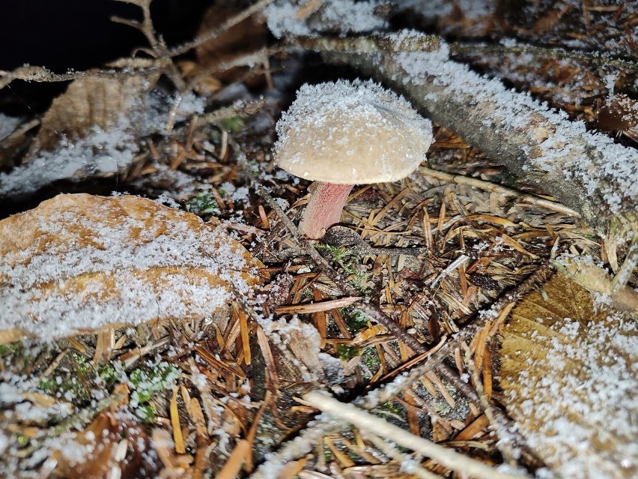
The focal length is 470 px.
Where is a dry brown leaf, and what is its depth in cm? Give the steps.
Location: (87, 109)
Edges: (29, 151), (146, 78)
Span in pixels = √((146 - 29)² + (151 - 78)²) = 138 px
True span ≈ 4.2 cm
Distance = focal length × true span / span in pixels = 470 × 4.2 / 138 = 14.3 cm
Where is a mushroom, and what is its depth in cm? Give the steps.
Location: (347, 143)
Edges: (295, 175), (410, 107)
Span in pixels = √((410 - 295)² + (175 - 107)²) = 134 px
True span ≈ 2.9 cm
Distance = focal length × true span / span in pixels = 470 × 2.9 / 134 = 10.2 cm
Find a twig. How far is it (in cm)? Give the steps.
Location: (325, 264)
Edges: (229, 140), (419, 353)
Span in pixels = √((419 - 229)² + (353 - 140)²) = 285 px
True span ≈ 6.7 cm
Distance = focal length × true span / span in pixels = 470 × 6.7 / 285 = 11.0 cm
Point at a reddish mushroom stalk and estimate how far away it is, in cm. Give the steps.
Location: (323, 208)
Edges: (305, 235), (341, 184)
Span in pixels = √((341 - 305)² + (235 - 184)²) = 62 px
True span ≈ 1.6 cm
Distance = focal length × true span / span in pixels = 470 × 1.6 / 62 = 12.1 cm
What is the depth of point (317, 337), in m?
0.103
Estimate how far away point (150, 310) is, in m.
0.098
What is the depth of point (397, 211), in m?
0.132
